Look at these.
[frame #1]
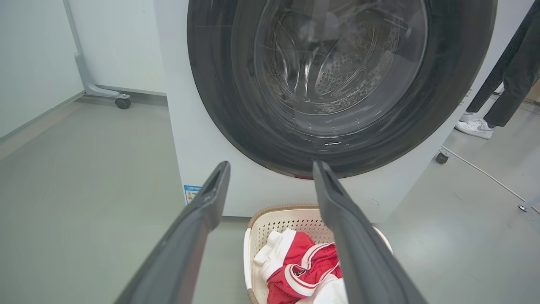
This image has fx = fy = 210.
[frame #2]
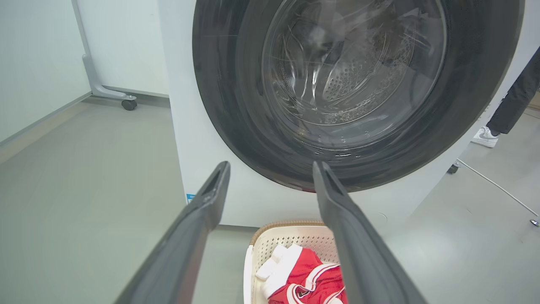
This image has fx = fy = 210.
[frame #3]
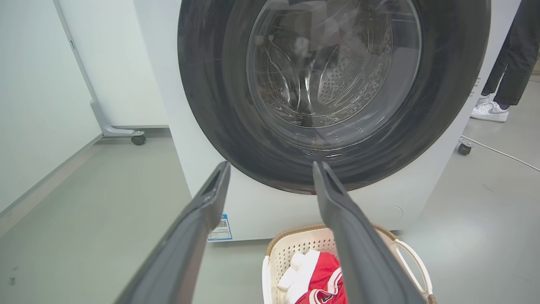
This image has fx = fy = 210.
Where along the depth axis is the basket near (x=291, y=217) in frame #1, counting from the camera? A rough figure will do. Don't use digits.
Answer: fifty centimetres
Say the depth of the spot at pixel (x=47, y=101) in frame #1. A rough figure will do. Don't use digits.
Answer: eighty-six centimetres
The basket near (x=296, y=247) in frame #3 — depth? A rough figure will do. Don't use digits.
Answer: forty-nine centimetres
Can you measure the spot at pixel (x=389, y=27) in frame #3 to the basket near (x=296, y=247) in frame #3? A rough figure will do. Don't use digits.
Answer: forty-eight centimetres
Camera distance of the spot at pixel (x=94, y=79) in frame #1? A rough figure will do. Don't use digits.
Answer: one hundred ten centimetres
